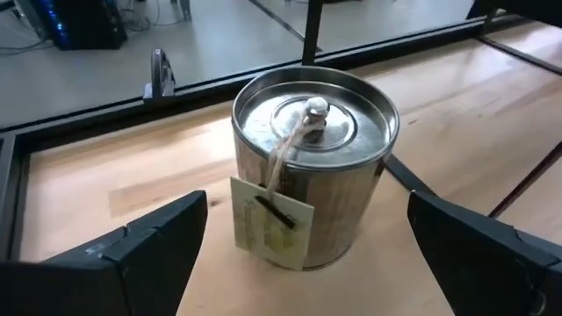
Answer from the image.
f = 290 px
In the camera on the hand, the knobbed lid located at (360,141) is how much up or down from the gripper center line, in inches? 0.8 inches up
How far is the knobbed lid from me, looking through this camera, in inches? 4.8 inches
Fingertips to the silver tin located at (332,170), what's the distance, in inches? 0.7 inches
